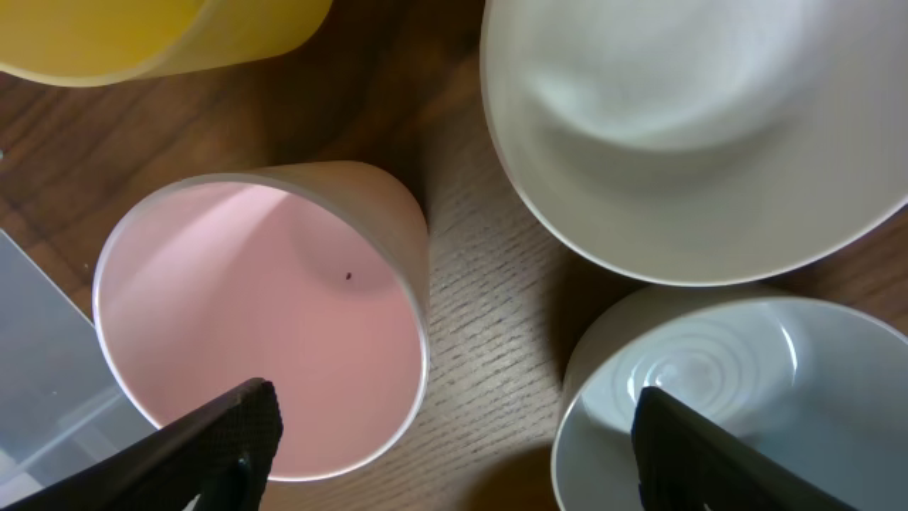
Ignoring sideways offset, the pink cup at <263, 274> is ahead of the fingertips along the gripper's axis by 73 mm.
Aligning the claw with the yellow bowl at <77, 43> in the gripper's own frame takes 78 mm to the left and 71 mm up.
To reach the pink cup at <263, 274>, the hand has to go left.
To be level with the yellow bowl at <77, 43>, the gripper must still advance 33 mm.
